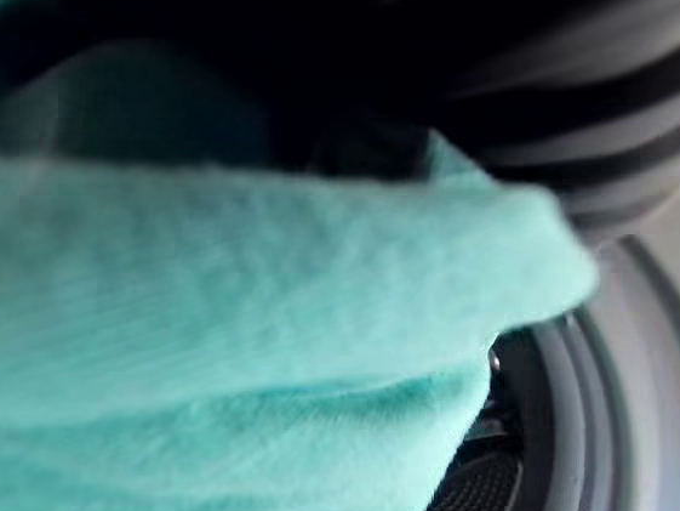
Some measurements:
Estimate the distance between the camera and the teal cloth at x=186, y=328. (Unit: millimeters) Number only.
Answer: 43
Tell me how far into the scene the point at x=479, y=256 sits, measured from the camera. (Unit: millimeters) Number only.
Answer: 56
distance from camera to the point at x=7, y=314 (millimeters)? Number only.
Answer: 37
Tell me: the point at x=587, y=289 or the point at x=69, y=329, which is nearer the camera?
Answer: point at x=69, y=329
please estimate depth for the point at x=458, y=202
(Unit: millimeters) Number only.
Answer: 63
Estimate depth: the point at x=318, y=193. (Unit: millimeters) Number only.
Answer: 49
